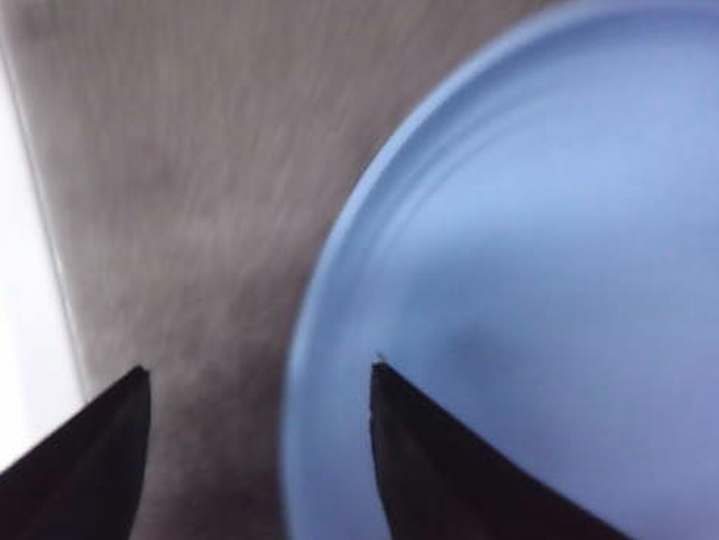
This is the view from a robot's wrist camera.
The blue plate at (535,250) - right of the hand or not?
yes
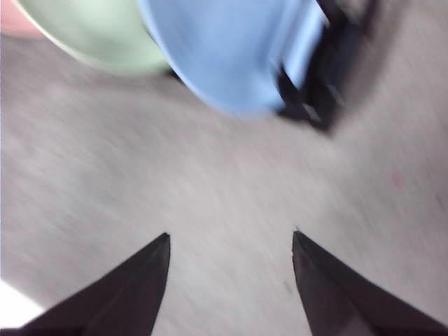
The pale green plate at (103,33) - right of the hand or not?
no
